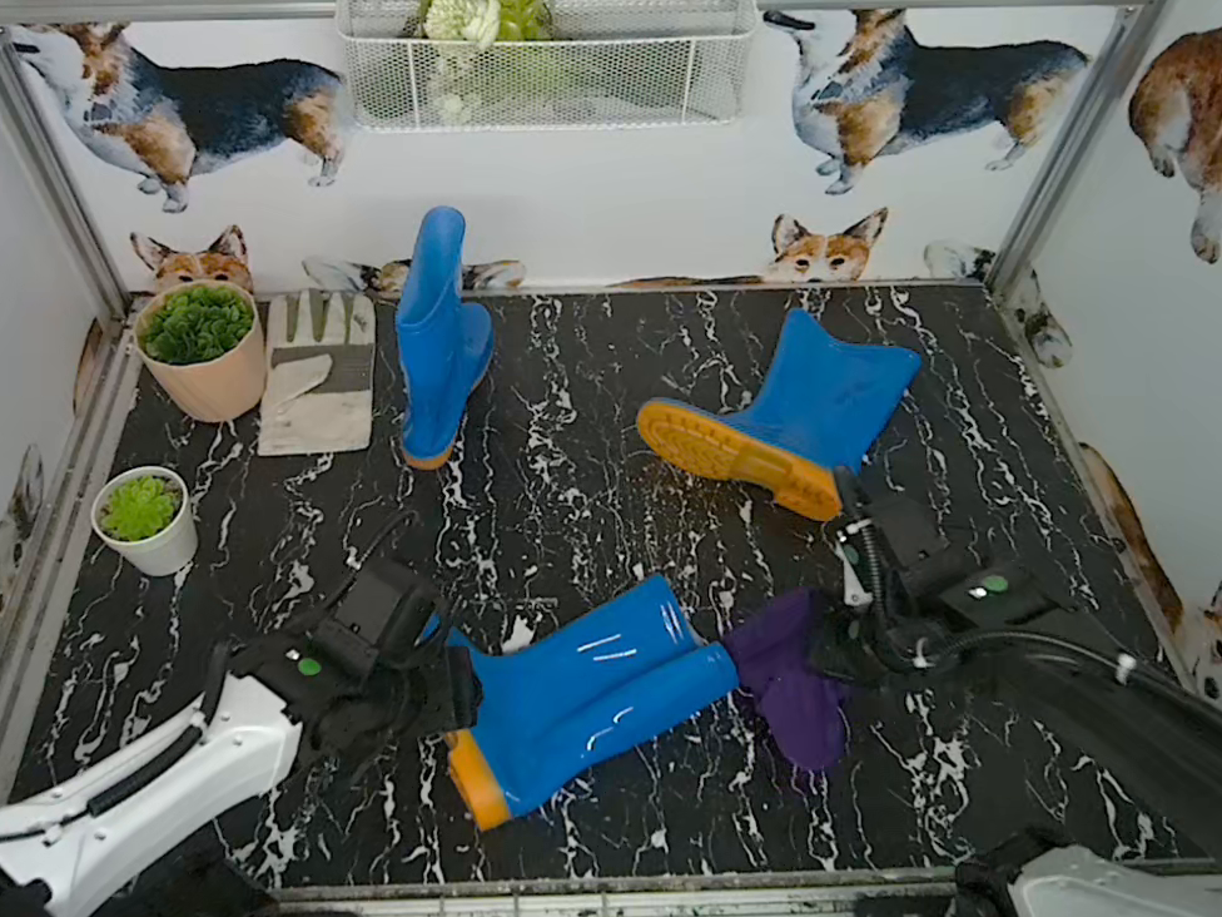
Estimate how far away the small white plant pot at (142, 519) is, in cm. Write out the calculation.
Physical size ≈ 10.3 cm
Endpoints: (88, 519), (195, 519)
Apparent size = 195 - 88 = 107 px
Focal length ≈ 940 px
Distance from the camera = focal length · physical size / apparent size = 940 · 10.3 / 107 = 90.5 cm
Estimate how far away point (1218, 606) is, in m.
0.919
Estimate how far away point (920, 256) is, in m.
1.259
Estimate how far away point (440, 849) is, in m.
0.812
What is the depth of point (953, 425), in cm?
110.3
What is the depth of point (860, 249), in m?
1.251
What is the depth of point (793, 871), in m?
0.802
